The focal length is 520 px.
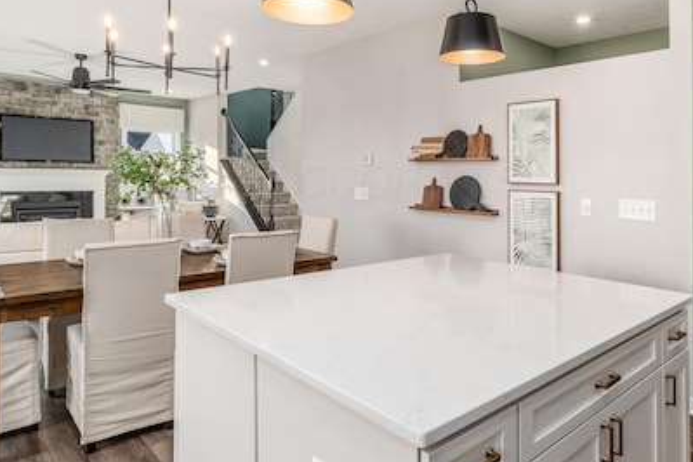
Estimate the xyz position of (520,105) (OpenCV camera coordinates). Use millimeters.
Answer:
(1317, -954, 3720)

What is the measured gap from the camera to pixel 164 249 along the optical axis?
9.36 feet

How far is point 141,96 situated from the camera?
1009 centimetres

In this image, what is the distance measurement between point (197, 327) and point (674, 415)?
1683 millimetres

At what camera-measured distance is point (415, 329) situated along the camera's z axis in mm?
1523

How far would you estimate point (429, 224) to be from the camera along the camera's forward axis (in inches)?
182

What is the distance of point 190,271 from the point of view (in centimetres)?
325

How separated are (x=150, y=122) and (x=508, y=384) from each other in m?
10.5

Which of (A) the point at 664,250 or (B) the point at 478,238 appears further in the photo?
(B) the point at 478,238

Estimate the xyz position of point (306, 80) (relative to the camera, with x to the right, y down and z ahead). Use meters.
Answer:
(-0.45, -1.77, 6.01)

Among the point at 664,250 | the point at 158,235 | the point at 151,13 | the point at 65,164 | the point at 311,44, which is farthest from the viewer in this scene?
the point at 65,164

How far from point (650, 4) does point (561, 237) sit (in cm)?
203

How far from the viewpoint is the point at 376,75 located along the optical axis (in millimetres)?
5029

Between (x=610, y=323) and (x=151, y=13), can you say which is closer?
(x=610, y=323)

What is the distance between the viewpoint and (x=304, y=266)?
3662 mm

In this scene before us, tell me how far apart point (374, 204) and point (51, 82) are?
21.0 feet

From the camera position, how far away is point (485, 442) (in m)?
1.08

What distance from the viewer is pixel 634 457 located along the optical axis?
61.8 inches

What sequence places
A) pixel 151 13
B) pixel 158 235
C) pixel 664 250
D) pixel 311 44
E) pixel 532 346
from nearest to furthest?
pixel 532 346, pixel 664 250, pixel 158 235, pixel 151 13, pixel 311 44

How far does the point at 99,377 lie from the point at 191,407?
4.02 ft

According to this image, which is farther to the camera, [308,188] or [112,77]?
[308,188]

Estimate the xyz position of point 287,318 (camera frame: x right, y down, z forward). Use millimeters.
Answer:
(-172, 262, 1657)

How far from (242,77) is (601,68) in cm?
568
